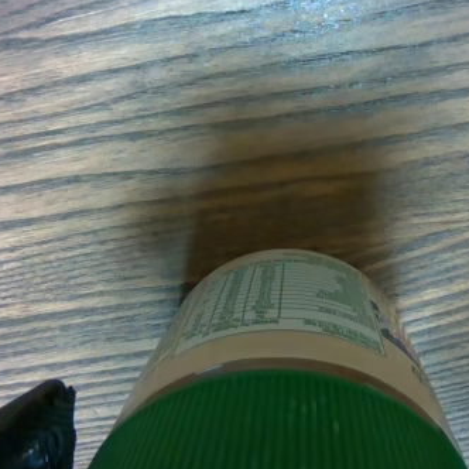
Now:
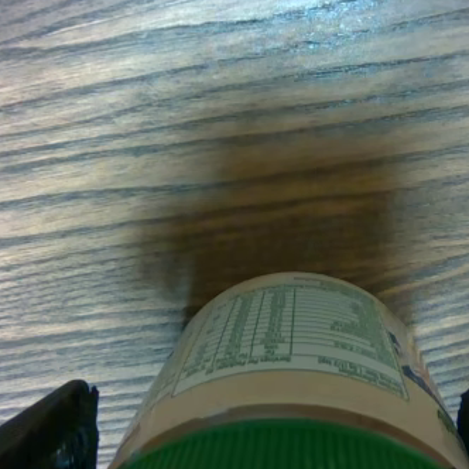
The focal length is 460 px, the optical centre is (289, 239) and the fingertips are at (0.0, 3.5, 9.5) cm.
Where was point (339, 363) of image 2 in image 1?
[323, 324]
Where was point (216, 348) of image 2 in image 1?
[212, 315]
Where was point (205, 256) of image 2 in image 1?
[200, 235]
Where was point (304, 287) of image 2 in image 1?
[292, 261]
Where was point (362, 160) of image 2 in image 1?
[345, 142]
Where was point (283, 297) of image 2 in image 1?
[272, 270]
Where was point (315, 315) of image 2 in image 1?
[302, 285]
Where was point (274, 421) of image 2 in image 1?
[263, 371]
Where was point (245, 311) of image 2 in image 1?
[237, 283]
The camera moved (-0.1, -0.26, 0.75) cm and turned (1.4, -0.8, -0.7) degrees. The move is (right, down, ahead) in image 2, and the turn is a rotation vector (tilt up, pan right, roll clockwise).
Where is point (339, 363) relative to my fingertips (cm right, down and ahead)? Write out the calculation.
In image 1: (323, 324)
Lens distortion: small
Without the rotation = (323, 324) rotated by (-1.4, 0.8, 0.7) degrees = (329, 336)
Shift in y = 336 − 363 = -27 px
Pixels from centre = 336 − 239 = 97 px
Depth = (focal length × move down − pixels from centre × move ahead) ÷ shift = (460 × (-0.26) − 97 × 0.75) ÷ (-27) = (-119.6 − 72.75) ÷ (-27) = -192.35 ÷ (-27) = 7.1 cm
Right of the camera = (x − centre x) × depth ÷ focal length = (339 − 289) × 7.1 ÷ 460 = 0.8 cm
Down from the camera = (y − centre y) × depth ÷ focal length = (363 − 239) × 7.1 ÷ 460 = 1.9 cm
From the fingertips = (right, down, depth) − fingertips = (0.8, 1.9, 7.1) − (0.0, 3.5, 9.5) = (0.8, -1.6, -2.4) cm
Between the fingers? no
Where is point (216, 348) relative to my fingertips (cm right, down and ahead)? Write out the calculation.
In image 1: (212, 315)
Lens distortion: small
Without the rotation = (212, 315) rotated by (-1.4, 0.8, 0.7) degrees = (217, 325)
Shift in y = 325 − 348 = -23 px
Pixels from centre = 325 − 239 = 86 px
Depth = (focal length × move down − pixels from centre × move ahead) ÷ shift = (460 × (-0.26) − 86 × 0.75) ÷ (-23) = (-119.6 − 64.5) ÷ (-23) = -184.1 ÷ (-23) = 8.0 cm
Right of the camera = (x − centre x) × depth ÷ focal length = (216 − 289) × 8.0 ÷ 460 = -1.3 cm
Down from the camera = (y − centre y) × depth ÷ focal length = (348 − 239) × 8.0 ÷ 460 = 1.9 cm
From the fingertips = (right, down, depth) − fingertips = (-1.3, 1.9, 8.0) − (0.0, 3.5, 9.5) = (-1.3, -1.6, -1.5) cm
Between the fingers? no
